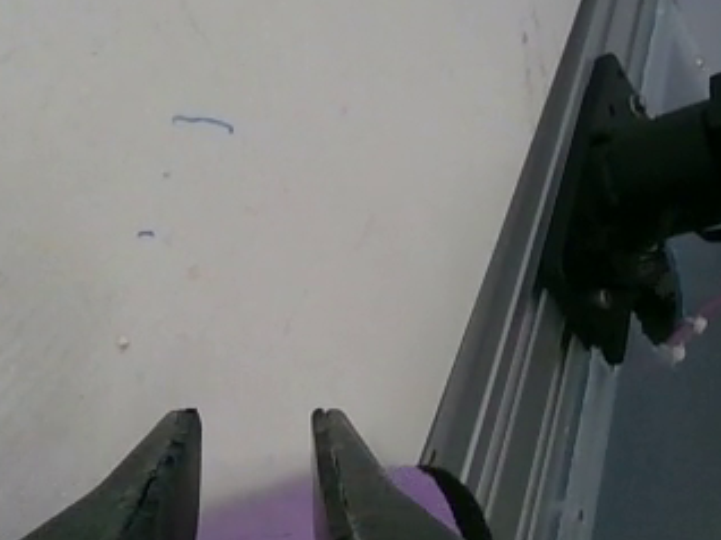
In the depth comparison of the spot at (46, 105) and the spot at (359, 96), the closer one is the spot at (46, 105).
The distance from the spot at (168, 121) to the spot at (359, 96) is 10.0 cm.
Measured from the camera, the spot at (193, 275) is 23.9 cm away.
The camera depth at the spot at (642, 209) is 45.2 cm.
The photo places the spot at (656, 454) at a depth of 46.2 cm.
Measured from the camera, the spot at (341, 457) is 11.7 cm away.
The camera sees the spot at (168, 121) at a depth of 24.5 cm.
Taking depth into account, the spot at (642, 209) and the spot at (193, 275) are 28.5 cm apart.
